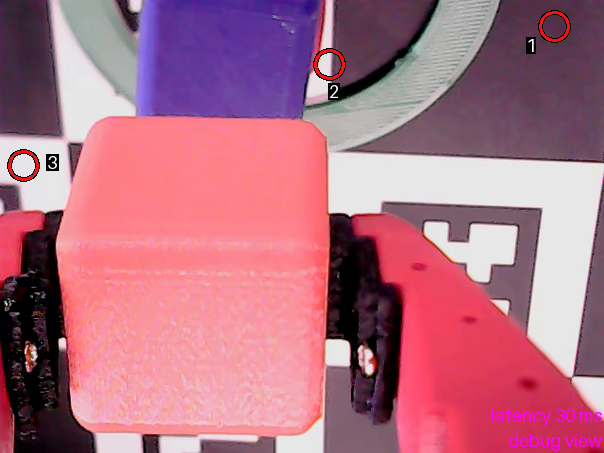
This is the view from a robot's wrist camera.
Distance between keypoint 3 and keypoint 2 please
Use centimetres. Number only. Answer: 7.0
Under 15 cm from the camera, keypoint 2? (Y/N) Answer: Y.
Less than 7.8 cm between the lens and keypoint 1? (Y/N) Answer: N.
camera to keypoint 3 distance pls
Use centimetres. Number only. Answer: 13.2
